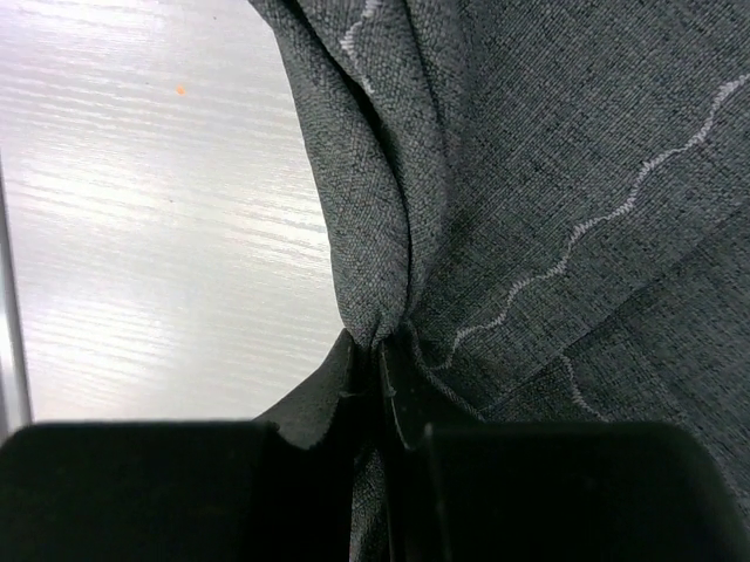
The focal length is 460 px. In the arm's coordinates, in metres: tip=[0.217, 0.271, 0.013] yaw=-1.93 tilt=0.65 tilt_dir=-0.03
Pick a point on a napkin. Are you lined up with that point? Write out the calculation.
Napkin: pixel (563, 176)
Going straight down, the gripper lands at: (366, 346)
Gap right in the picture ≈ 0.055 m
Gap up in the picture ≈ 0.054 m
Picture right, in the arm's axes = (cos(yaw), sin(yaw)) = (cos(-1.93), sin(-1.93)) = (-0.352, -0.936)
Picture up, in the arm's axes = (-sin(yaw), cos(yaw)) = (0.936, -0.352)
Move = gap right × picture right + gap up × picture up = 0.055 × (-0.352, -0.936) + 0.054 × (0.936, -0.352) = (0.031, -0.070) m
Target = tip + move = (0.217, 0.271) + (0.031, -0.070) = (0.248, 0.201) m
Distance to move = √(0.031² + (-0.070)²) = 0.077 m
Lined up (within 0.02 m)? 0.077 ≥ 0.02, so no
